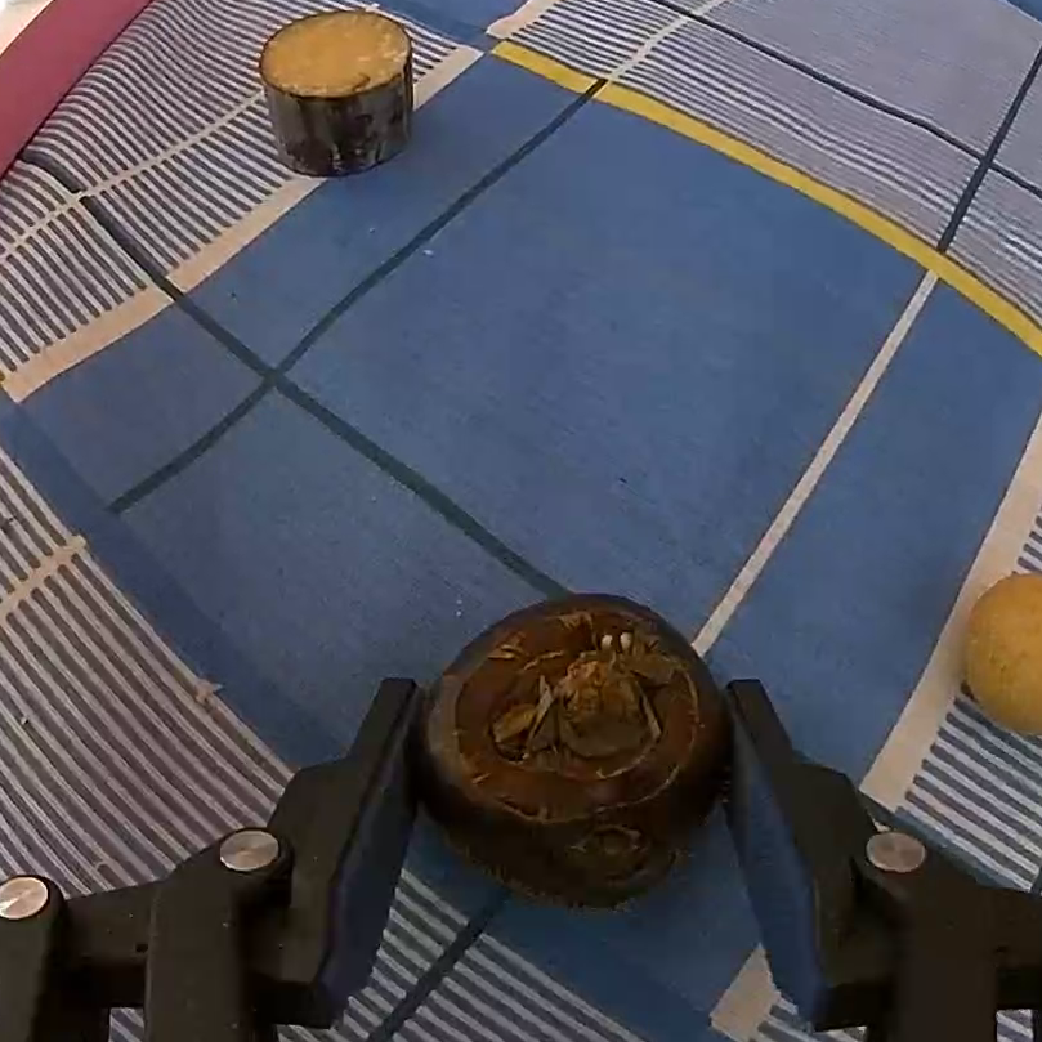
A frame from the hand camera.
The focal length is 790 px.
Query: Which object lies further away from the lens, the cloth at pixel 804,272 or the dark brown fruit at pixel 575,737?
Result: The cloth
Query: What depth would a depth sensor at the camera report for the small yellow ball (metres)?
Result: 0.110 m
Query: how wide the dark brown fruit at pixel 575,737 is (metres)?
Result: 0.040 m
